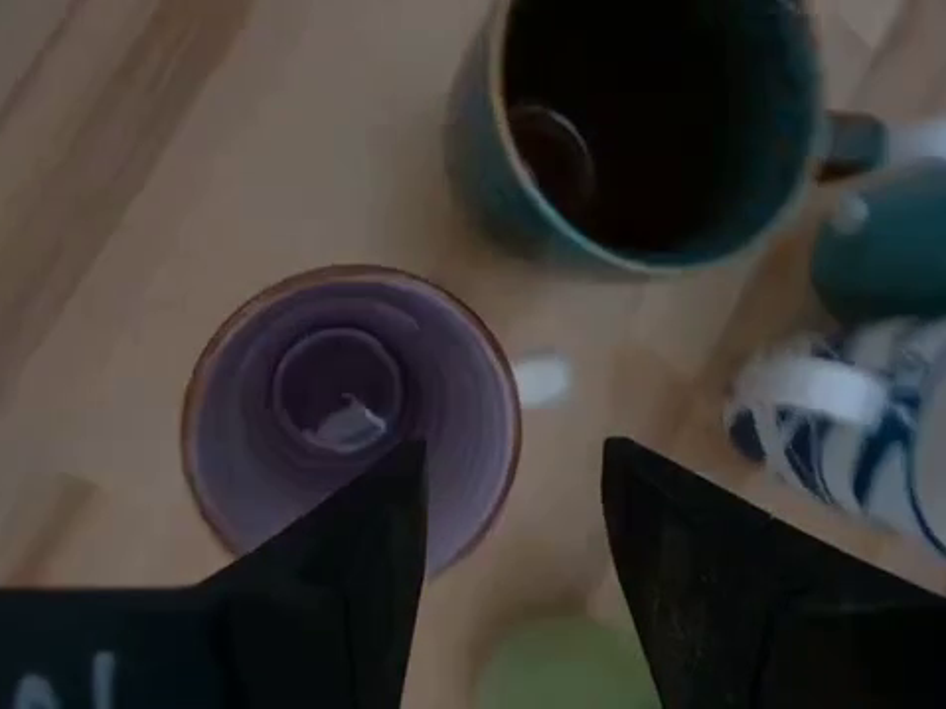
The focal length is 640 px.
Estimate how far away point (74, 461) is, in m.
0.24
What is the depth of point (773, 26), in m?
0.18
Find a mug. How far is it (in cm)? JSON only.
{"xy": [915, 419], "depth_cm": 20.2}
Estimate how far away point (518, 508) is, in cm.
28.4
